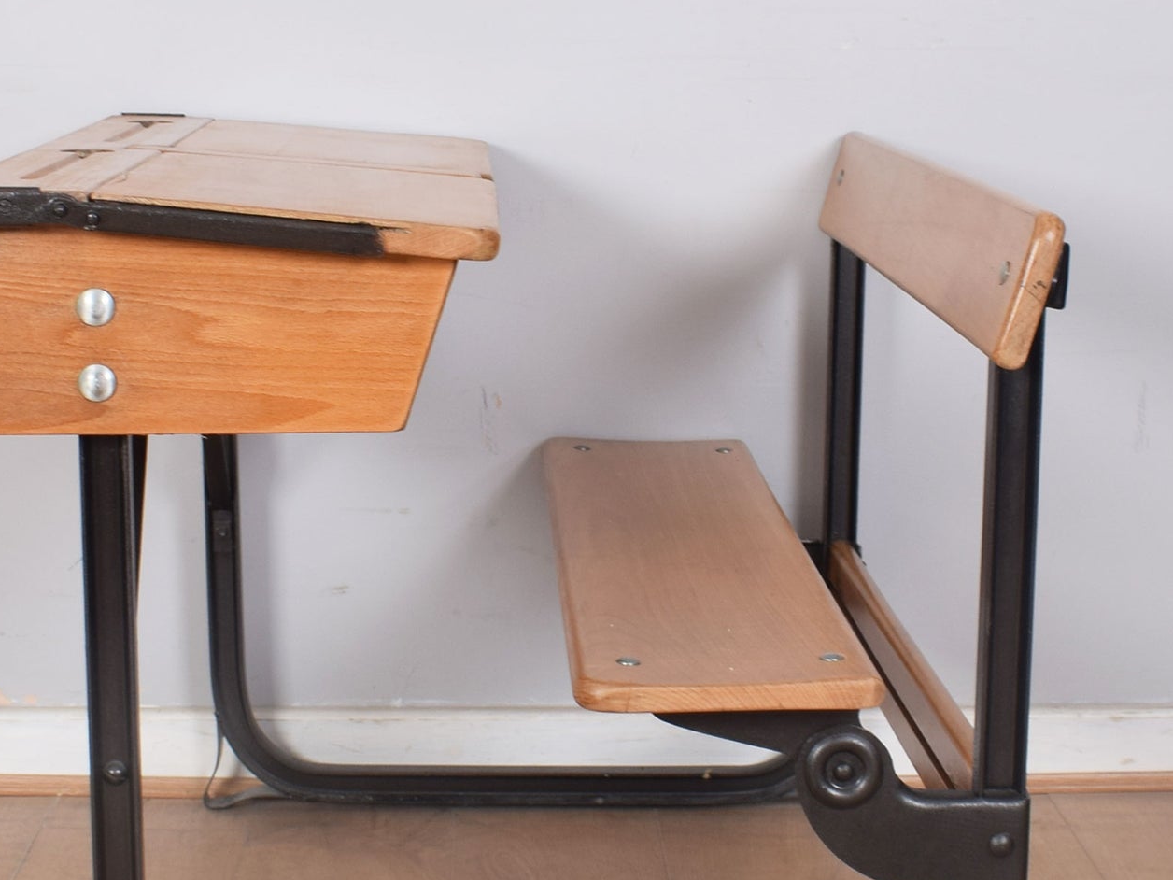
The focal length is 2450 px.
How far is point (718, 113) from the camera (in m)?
2.287
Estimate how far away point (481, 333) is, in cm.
236.8
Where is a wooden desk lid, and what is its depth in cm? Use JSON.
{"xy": [241, 187], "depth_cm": 174.2}
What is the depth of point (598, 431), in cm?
240.5
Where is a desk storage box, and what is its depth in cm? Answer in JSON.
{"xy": [205, 276], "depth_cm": 167.6}
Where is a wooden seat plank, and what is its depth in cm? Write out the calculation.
Position in the image: (691, 587)
Opposite edges: (544, 457), (856, 708)
Apparent span = sqrt((856 - 544)**2 + (708 - 457)**2) = 400 px
Real span ~ 32.2 cm
Depth = focal length * real span / apparent span = 2450 * 32.2 / 400 = 197.2 cm
